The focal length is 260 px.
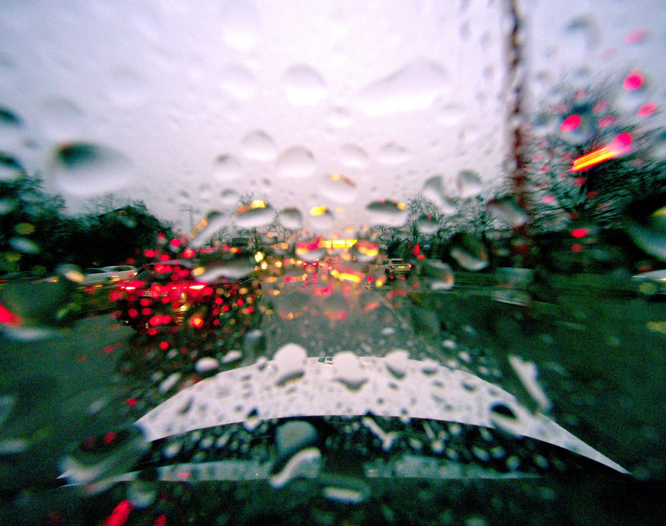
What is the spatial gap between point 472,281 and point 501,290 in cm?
995

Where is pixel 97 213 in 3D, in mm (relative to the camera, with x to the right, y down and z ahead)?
(-36504, -7629, 39937)

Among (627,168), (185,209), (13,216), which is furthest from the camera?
(13,216)

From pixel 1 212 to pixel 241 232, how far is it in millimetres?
25156

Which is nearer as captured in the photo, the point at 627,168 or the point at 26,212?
the point at 627,168

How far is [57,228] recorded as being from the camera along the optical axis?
28384mm

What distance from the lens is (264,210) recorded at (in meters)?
34.0

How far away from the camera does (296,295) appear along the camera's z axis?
1121 centimetres

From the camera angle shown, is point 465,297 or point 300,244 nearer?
point 465,297

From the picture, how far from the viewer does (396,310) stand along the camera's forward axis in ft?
25.3

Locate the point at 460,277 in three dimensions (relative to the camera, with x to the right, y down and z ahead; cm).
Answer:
(843, 96, 1673)

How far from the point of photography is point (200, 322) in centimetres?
491

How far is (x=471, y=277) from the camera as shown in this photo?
637 inches

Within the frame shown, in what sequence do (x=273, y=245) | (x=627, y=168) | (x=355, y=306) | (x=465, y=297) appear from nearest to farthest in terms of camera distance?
(x=627, y=168) < (x=465, y=297) < (x=273, y=245) < (x=355, y=306)

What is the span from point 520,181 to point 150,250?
7.84 meters

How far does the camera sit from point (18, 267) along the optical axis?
29.8 meters

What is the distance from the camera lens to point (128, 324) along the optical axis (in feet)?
14.1

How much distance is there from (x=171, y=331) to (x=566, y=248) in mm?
26634

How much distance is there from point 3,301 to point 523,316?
17.9 metres

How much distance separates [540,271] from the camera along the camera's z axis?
59.0ft

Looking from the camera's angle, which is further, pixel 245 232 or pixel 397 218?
pixel 397 218

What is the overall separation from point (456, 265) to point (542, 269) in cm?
841

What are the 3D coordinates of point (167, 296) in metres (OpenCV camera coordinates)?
(-2.84, 0.56, 4.41)
